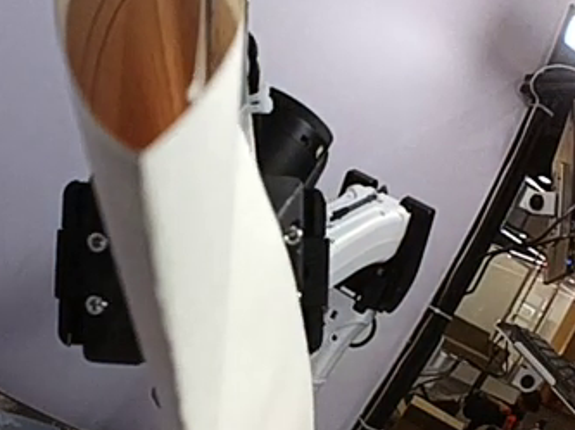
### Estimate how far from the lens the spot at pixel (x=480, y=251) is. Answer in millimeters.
About 871 millimeters.

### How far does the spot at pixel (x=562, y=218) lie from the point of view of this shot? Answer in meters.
About 0.756 meters.

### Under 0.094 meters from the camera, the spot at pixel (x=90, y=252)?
No.

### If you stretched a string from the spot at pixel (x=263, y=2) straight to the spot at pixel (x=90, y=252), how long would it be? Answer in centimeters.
The distance is about 61.2 centimeters.

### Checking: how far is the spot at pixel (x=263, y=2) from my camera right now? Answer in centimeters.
74.0 centimeters.

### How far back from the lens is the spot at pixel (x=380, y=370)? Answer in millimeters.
874 millimeters from the camera.

